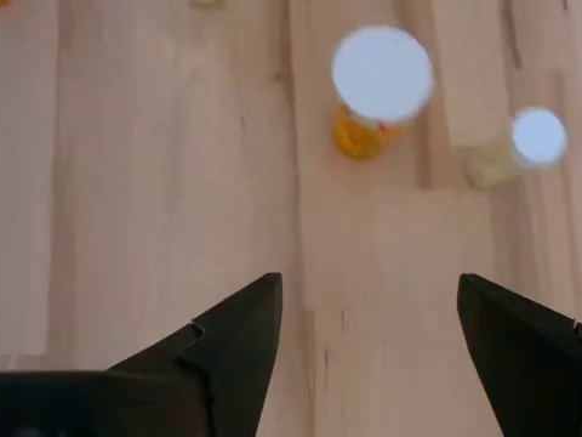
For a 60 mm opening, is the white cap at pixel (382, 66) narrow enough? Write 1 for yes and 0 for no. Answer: 1
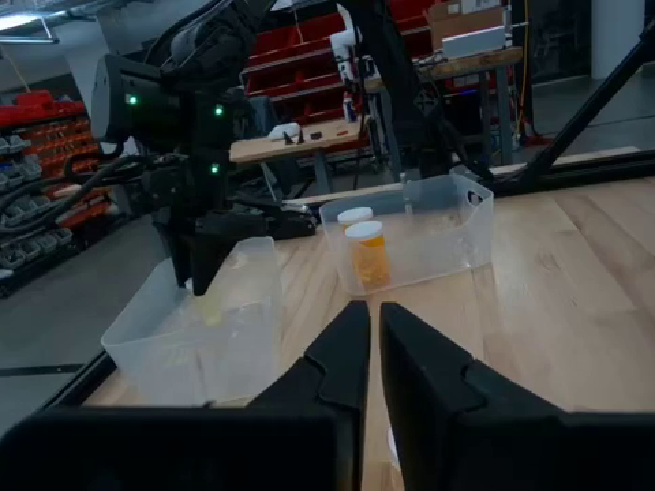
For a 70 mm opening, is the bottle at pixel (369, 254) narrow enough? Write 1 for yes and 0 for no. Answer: 1
